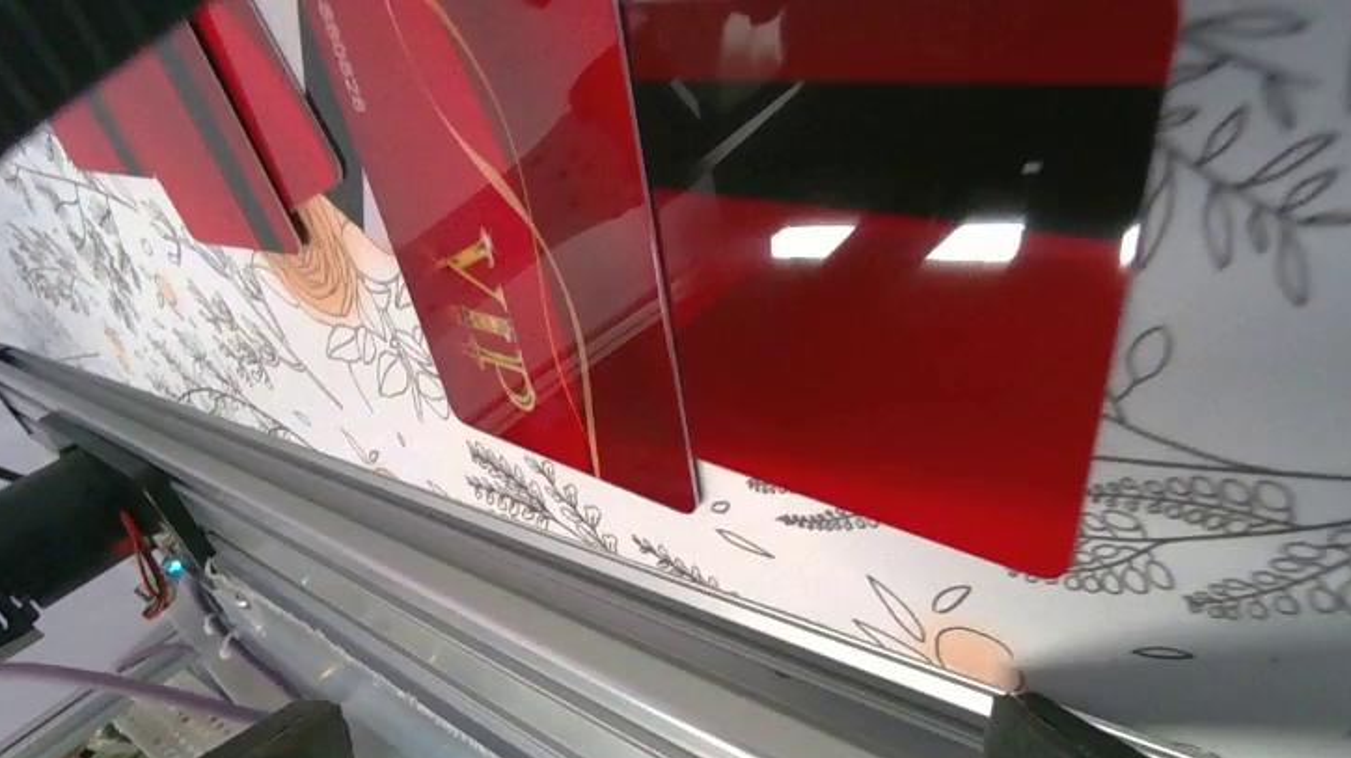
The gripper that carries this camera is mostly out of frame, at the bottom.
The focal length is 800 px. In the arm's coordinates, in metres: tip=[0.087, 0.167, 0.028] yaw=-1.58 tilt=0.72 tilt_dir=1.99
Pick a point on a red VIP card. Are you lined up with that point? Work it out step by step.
Red VIP card: at (900, 144)
Where the gripper would land if it went straight down: (794, 602)
Offset right in the image ≈ 0.004 m
Offset up in the image ≈ 0.064 m
Image right, in the arm's axes = (cos(yaw), sin(yaw)) = (cos(-1.58), sin(-1.58)) = (-0.009, -1.000)
Image up, in the arm's axes = (-sin(yaw), cos(yaw)) = (1.000, -0.009)
Move = offset right × image right + offset up × image up = 0.004 × (-0.009, -1.000) + 0.064 × (1.000, -0.009) = (0.064, -0.005) m
Target = tip + move = (0.087, 0.167) + (0.064, -0.005) = (0.151, 0.162) m
Distance to move = √(0.064² + (-0.005)²) = 0.064 m
Lined up (within 0.02 m)? 0.064 ≥ 0.02, so no
